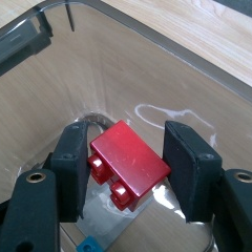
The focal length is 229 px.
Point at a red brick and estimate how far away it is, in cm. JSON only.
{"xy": [129, 162], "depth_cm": 9.5}
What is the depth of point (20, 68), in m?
0.181
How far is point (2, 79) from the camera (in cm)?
17.6
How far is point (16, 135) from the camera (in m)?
0.222
